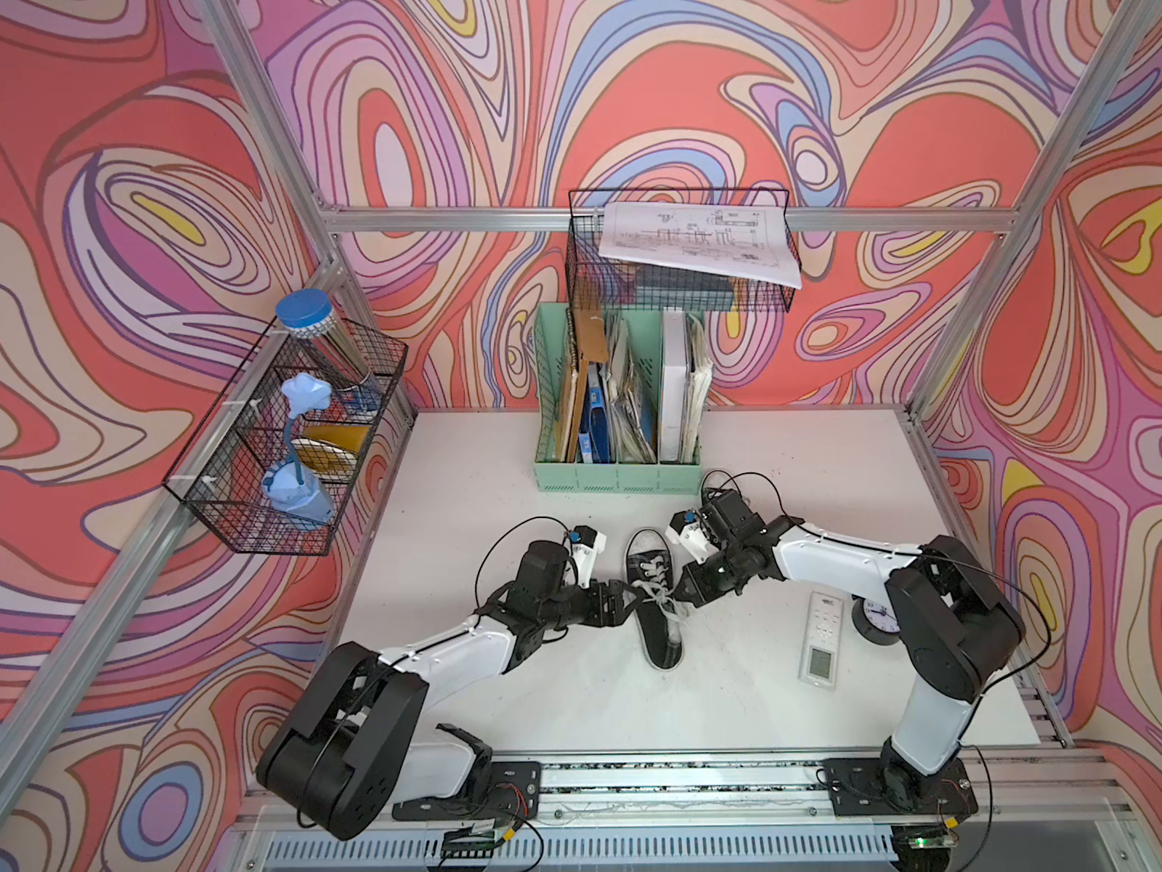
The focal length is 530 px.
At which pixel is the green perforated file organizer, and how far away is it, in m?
(550, 475), 1.040 m
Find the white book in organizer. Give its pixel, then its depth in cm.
(669, 451), 110.0 cm
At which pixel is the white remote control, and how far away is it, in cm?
(819, 651), 85.8 cm
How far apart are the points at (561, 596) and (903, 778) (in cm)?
48.4
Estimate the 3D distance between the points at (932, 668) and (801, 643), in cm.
39.9
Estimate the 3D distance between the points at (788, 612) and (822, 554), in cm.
35.5
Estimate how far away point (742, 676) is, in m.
0.857
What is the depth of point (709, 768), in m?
0.780
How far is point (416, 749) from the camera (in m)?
0.541
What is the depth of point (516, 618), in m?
0.685
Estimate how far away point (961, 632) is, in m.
0.485
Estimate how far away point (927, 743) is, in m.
0.602
